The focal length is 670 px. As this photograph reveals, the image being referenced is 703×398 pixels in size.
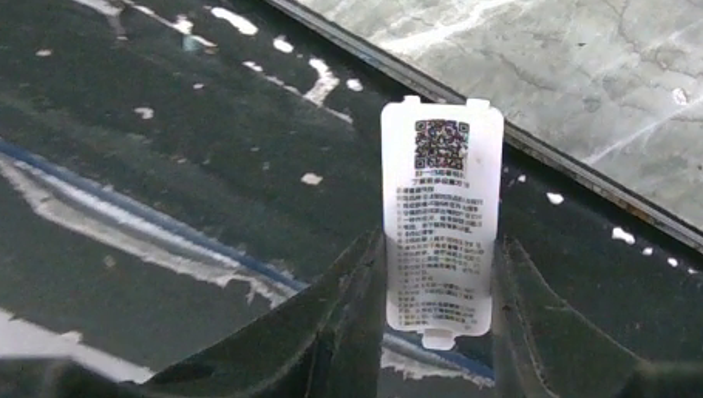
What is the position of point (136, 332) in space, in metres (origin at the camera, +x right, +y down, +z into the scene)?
(-0.059, 0.037, 0.202)

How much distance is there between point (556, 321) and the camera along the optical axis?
0.091 metres

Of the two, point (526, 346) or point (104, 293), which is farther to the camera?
point (104, 293)

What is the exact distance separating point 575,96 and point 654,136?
0.021 meters

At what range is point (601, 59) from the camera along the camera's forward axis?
0.136 meters

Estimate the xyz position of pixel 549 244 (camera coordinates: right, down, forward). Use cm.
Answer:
(5.0, 1.2, 16.5)

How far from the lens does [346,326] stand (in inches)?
3.72

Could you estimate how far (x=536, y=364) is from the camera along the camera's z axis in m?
0.075

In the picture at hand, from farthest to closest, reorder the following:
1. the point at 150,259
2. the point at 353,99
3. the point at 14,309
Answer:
the point at 14,309 → the point at 150,259 → the point at 353,99

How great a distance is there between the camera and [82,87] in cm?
16.4

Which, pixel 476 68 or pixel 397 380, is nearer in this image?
pixel 476 68

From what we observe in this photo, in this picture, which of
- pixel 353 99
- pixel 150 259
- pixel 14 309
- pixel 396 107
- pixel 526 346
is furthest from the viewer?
pixel 14 309

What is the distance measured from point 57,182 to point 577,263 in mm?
131

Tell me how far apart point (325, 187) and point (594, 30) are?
0.241 ft

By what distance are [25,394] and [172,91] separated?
131 millimetres

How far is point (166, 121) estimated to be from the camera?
0.541ft

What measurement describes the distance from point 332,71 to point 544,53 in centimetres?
4.7

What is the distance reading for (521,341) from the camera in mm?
85

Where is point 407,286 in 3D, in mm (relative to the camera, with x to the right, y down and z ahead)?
(13, 19, 152)

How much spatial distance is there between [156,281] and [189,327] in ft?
0.057

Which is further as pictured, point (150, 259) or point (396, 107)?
point (150, 259)

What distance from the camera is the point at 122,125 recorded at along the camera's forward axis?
0.550 ft

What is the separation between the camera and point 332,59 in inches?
5.88
